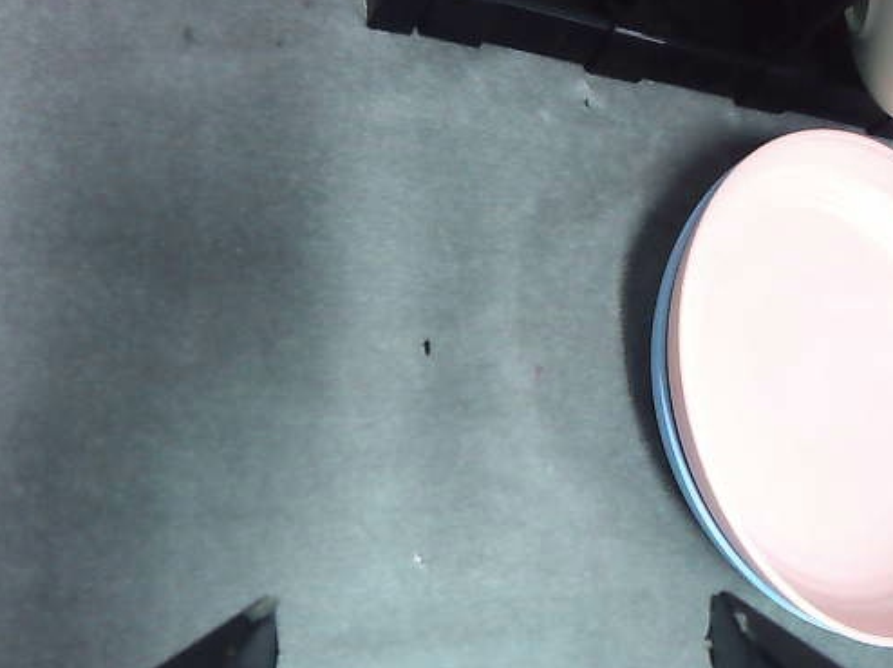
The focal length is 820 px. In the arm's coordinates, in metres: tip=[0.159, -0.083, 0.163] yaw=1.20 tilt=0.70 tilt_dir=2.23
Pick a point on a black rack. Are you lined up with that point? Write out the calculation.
Black rack: at (769, 49)
Spot straight below the gripper: (312, 618)
Error right in the image ≈ 0.168 m
Error up in the image ≈ 0.225 m
Image right, in the arm's axes = (cos(yaw), sin(yaw)) = (cos(1.20), sin(1.20)) = (0.362, 0.932)
Image up, in the arm's axes = (-sin(yaw), cos(yaw)) = (-0.932, 0.362)
Move = error right × image right + error up × image up = 0.168 × (0.362, 0.932) + 0.225 × (-0.932, 0.362) = (-0.149, 0.238) m
Target = tip + move = (0.159, -0.083) + (-0.149, 0.238) = (0.010, 0.155) m
Distance to move = √((-0.149)² + 0.238²) = 0.281 m
Lined up (within 0.02 m)? 0.281 ≥ 0.02, so no
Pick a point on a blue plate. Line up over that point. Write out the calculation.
Blue plate: at (660, 389)
Spot straight below the gripper: (312, 618)
Error right in the image ≈ 0.114 m
Error up in the image ≈ 0.077 m
Image right, in the arm's axes = (cos(yaw), sin(yaw)) = (cos(1.20), sin(1.20)) = (0.362, 0.932)
Image up, in the arm's axes = (-sin(yaw), cos(yaw)) = (-0.932, 0.362)
Move = error right × image right + error up × image up = 0.114 × (0.362, 0.932) + 0.077 × (-0.932, 0.362) = (-0.030, 0.134) m
Target = tip + move = (0.159, -0.083) + (-0.030, 0.134) = (0.129, 0.051) m
Distance to move = √((-0.030)² + 0.134²) = 0.137 m
Already lined up (within 0.02 m)? 0.137 ≥ 0.02, so no
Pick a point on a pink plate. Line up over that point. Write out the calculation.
Pink plate: at (854, 398)
Spot straight below the gripper: (312, 618)
Error right in the image ≈ 0.222 m
Error up in the image ≈ 0.089 m
Image right, in the arm's axes = (cos(yaw), sin(yaw)) = (cos(1.20), sin(1.20)) = (0.362, 0.932)
Image up, in the arm's axes = (-sin(yaw), cos(yaw)) = (-0.932, 0.362)
Move = error right × image right + error up × image up = 0.222 × (0.362, 0.932) + 0.089 × (-0.932, 0.362) = (-0.003, 0.239) m
Target = tip + move = (0.159, -0.083) + (-0.003, 0.239) = (0.156, 0.156) m
Distance to move = √((-0.003)² + 0.239²) = 0.239 m
Already lined up (within 0.02 m)? 0.239 ≥ 0.02, so no
